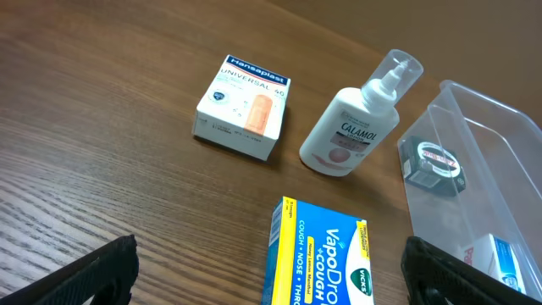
Q: For the blue-yellow Vapo box located at (318, 262) and the Calamol bottle, which is farther from the gripper's fingertips?
A: the Calamol bottle
B: the blue-yellow Vapo box
A: A: the Calamol bottle
Q: Which direction, right or left, gets the Calamol bottle over to the white Hansaplast box located at (241, 106)?
A: right
B: left
A: B: left
Q: Based on this photo, does the container located at (484, 203) appear right of the end effector?
A: Yes
B: No
A: A: Yes
Q: Which way in the image, up or down, should the robot move the container located at (484, 203) to put it at the blue-yellow Vapo box located at (318, 262)?
A: up
B: down
A: B: down
